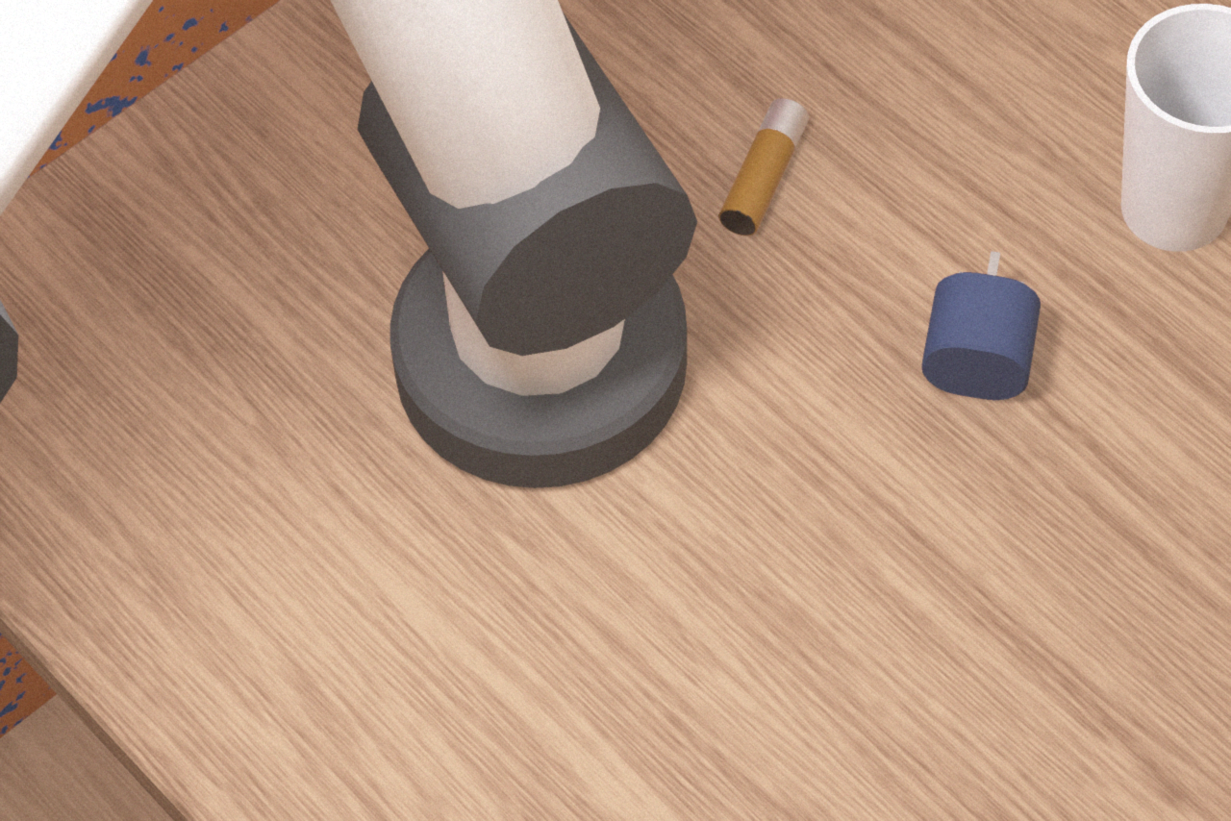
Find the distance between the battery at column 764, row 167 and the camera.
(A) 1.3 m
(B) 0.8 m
(A)
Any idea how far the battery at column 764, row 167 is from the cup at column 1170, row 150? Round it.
0.2 m.
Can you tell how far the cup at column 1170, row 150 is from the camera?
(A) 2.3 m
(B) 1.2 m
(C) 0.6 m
(B)
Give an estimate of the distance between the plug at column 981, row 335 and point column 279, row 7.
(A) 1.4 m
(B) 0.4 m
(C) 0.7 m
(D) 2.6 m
(B)
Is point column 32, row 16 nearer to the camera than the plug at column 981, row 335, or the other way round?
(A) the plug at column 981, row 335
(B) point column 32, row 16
(B)
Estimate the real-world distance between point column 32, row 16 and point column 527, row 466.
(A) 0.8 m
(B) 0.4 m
(B)
